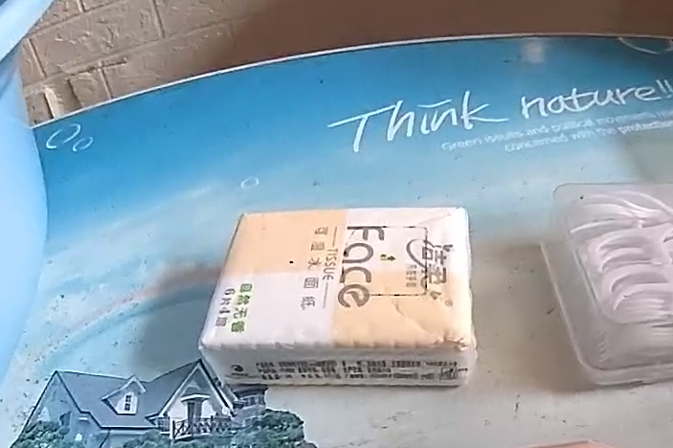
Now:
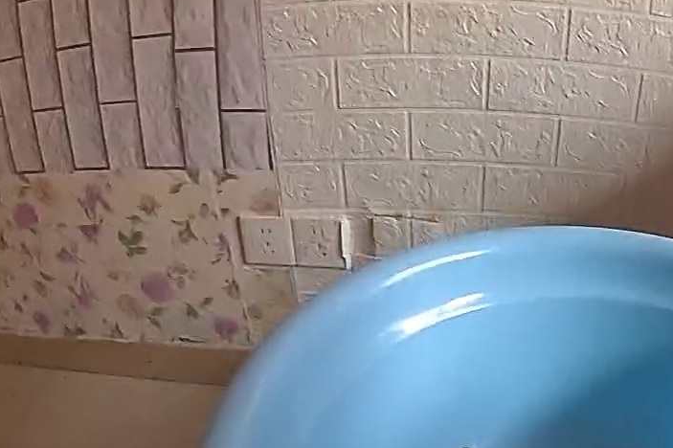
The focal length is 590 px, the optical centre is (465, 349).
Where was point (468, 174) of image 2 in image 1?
[139, 7]
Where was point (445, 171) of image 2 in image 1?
[118, 11]
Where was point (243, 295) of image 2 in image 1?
out of view
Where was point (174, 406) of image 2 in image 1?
out of view
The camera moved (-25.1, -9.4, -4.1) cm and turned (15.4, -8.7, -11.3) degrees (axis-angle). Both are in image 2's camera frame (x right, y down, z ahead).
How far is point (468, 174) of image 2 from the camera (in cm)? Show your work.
In image 1: (139, 7)
Lens distortion: too large to triangulate
Depth ≈ 79.1 cm
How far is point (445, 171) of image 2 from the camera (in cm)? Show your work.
In image 1: (118, 11)
Lens distortion: too large to triangulate
Depth ≈ 78.9 cm
